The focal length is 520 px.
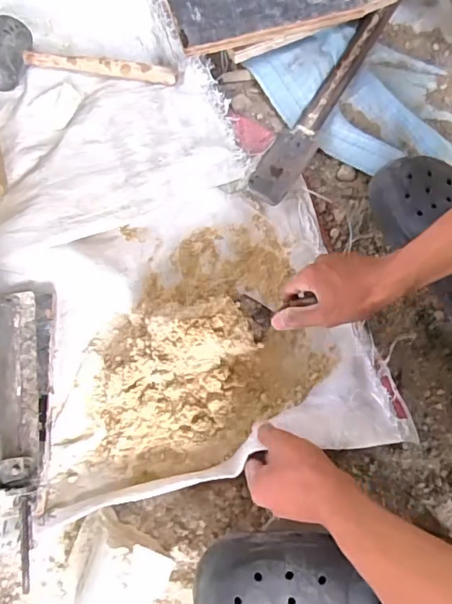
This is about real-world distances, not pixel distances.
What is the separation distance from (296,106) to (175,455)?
0.482 meters

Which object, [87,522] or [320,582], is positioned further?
[87,522]

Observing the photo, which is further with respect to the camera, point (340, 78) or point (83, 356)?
point (340, 78)

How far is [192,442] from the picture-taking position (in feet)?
1.867

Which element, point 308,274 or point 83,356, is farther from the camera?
point 83,356

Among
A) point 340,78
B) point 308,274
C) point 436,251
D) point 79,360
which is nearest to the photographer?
point 436,251

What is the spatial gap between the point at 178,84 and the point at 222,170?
0.164 m

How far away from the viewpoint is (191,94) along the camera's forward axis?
2.309 ft

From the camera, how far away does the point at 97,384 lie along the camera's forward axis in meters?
0.603

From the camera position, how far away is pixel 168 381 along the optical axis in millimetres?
581

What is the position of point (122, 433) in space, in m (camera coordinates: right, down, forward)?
(-0.114, 0.142, 0.581)

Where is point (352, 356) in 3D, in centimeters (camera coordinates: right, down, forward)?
(14.4, 6.0, 60.4)

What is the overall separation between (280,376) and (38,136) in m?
0.467

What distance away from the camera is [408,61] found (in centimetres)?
71.2

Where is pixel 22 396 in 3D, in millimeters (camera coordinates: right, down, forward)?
(-230, 105, 588)

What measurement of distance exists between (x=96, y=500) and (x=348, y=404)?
0.911ft

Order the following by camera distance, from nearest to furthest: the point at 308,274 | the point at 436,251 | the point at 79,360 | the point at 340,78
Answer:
the point at 436,251
the point at 308,274
the point at 79,360
the point at 340,78

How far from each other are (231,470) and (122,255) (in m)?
0.289

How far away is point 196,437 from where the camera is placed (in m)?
0.571

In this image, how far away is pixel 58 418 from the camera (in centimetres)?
60.3

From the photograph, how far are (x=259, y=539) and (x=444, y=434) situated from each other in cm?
24.3

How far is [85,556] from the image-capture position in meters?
0.534

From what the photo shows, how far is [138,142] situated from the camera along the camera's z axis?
0.686m
